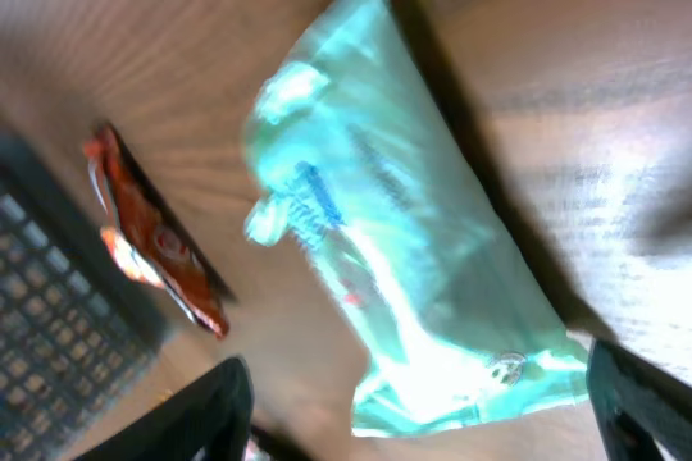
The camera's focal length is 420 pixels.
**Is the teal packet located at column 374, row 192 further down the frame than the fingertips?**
no

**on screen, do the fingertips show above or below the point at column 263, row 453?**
above

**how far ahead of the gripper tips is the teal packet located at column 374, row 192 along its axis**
2.7 centimeters

